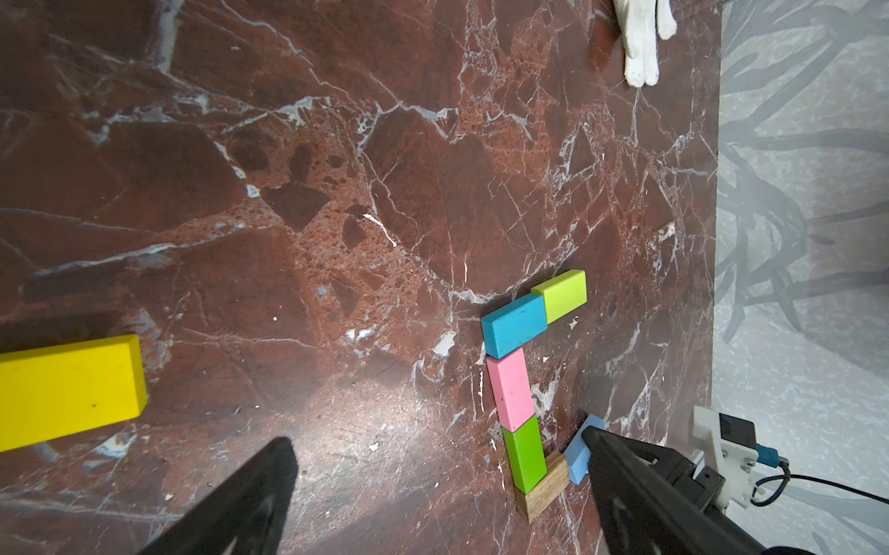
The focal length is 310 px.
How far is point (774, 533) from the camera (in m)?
0.60
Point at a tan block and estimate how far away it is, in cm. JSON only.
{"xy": [541, 490], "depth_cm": 28.2}
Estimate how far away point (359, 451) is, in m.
0.20
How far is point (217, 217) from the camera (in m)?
0.15
